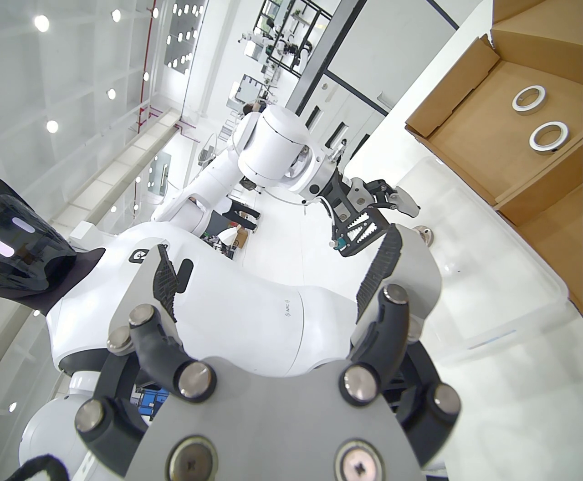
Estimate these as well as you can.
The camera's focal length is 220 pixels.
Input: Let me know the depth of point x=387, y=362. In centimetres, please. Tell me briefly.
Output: From where the picture was taken, point x=387, y=362 is about 5.9 cm away.
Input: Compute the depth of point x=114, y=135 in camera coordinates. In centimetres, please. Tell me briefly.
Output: From the lens, point x=114, y=135 is about 447.4 cm away.
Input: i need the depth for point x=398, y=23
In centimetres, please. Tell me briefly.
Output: Measured from the camera, point x=398, y=23 is 69.0 cm away.
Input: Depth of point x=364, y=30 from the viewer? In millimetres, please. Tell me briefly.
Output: The distance between the lens and point x=364, y=30 is 696 mm.
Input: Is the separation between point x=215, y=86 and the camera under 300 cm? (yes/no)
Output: no
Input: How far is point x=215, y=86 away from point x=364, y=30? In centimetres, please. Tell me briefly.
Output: From point x=215, y=86 to point x=364, y=30 it is 471.0 cm.
